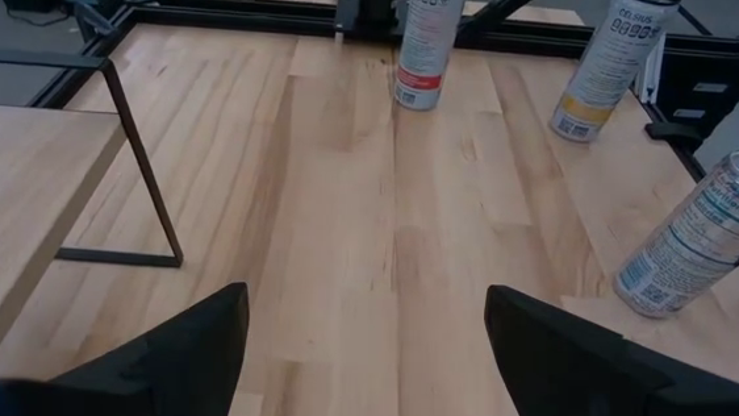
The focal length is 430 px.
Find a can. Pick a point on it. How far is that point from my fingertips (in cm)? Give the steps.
Where the fingertips would meet: at (379, 309), depth: about 11.0 cm
Can: at (623, 40), depth: about 41.1 cm
Ahead = object depth - fingertip depth = 41.1 - 11.0 = 30.1 cm
Right of the fingertips: about 26.7 cm
Down from the fingertips: about -20.9 cm
Straight-line distance = sqrt(ahead^2 + right^2 + down^2) = sqrt(30.1^2 + 26.7^2 + (-20.9)^2) = 45.3 cm
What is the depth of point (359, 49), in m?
0.622
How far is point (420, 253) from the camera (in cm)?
38.1
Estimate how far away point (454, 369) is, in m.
0.313
